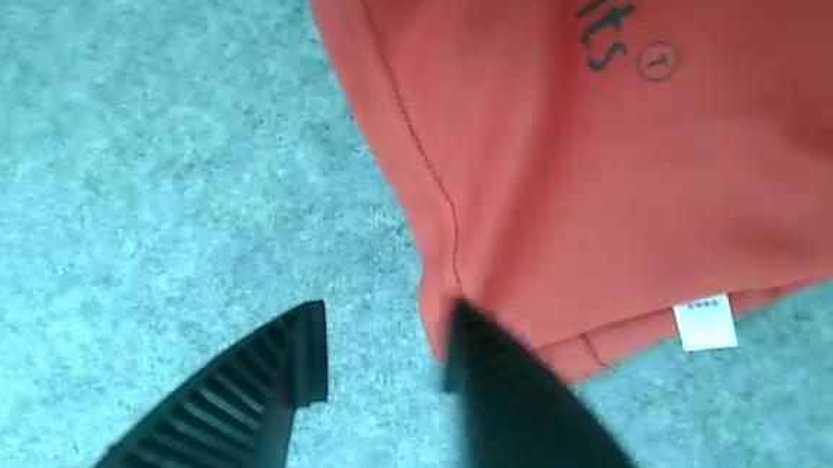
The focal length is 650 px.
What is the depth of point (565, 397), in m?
0.098
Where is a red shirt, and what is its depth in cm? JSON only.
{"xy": [583, 61], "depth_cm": 19.9}
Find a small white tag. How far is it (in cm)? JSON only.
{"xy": [706, 320], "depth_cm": 21.0}
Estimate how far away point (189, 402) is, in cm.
10.1
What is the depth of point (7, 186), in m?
0.275
